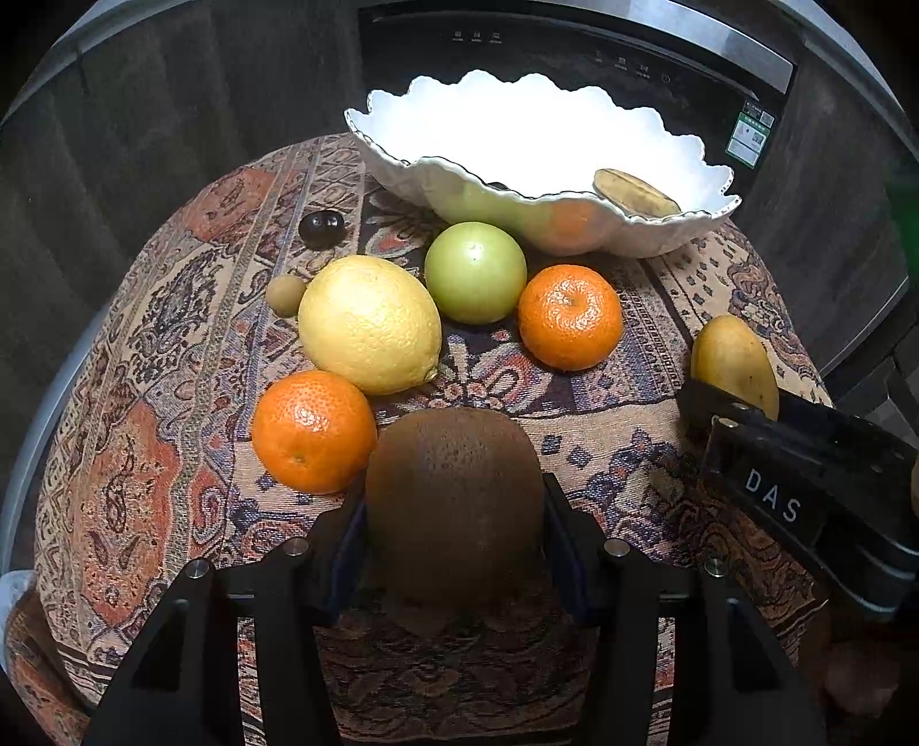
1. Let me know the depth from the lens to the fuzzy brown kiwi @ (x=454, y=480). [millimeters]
It's roughly 87mm from the lens.
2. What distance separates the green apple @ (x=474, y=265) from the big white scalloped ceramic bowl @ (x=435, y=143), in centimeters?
Roughly 18.8cm.
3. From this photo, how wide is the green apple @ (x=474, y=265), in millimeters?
46mm wide.
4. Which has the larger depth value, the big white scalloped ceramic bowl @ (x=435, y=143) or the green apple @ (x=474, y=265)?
The big white scalloped ceramic bowl is further.
